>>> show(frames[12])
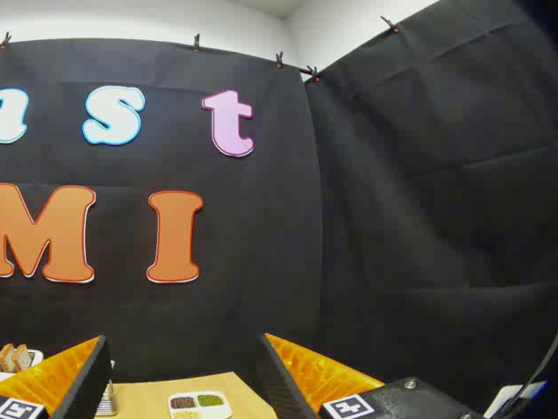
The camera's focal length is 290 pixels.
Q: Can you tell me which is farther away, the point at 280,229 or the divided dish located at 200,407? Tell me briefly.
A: It's the point at 280,229.
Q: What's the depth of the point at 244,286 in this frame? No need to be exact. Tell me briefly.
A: About 91 cm from the camera.
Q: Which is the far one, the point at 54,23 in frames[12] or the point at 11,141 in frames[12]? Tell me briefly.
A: The point at 54,23 in frames[12] is further.
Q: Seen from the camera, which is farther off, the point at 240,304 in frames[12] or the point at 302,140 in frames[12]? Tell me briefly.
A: The point at 302,140 in frames[12] is the farther one.
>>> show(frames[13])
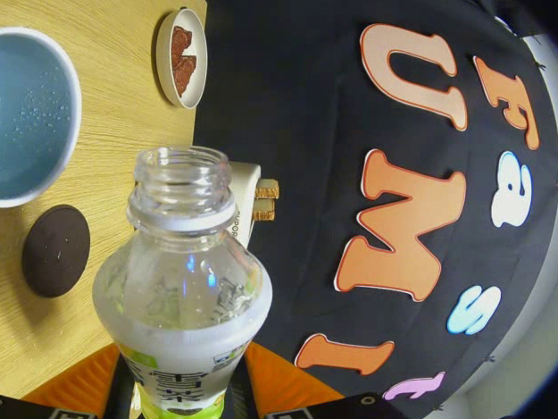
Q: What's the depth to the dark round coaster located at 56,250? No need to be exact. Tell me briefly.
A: Looks like 23 cm.
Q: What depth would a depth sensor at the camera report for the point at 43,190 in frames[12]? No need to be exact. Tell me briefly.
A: 62 cm, roughly.
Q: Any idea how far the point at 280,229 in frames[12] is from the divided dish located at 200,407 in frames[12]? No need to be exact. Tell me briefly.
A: The distance is about 69 cm.
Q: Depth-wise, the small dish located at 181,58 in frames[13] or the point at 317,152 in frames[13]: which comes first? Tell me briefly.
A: The small dish located at 181,58 in frames[13] is nearer the lens.
